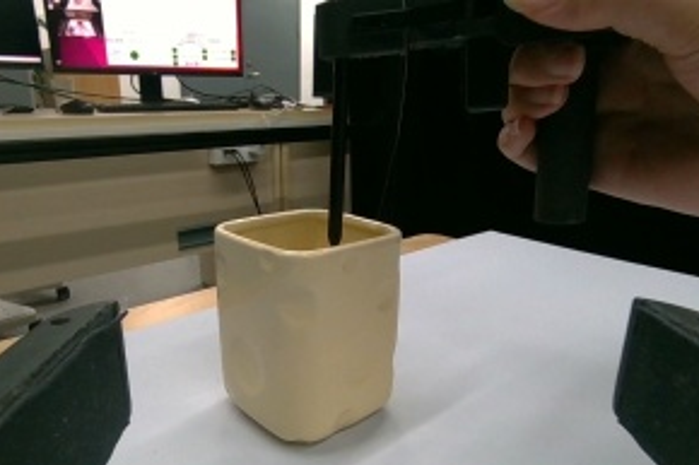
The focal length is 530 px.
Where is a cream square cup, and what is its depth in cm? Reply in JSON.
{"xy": [307, 290], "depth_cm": 24.2}
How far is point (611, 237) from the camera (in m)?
1.04
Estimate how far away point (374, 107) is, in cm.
145.7
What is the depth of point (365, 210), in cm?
158.5
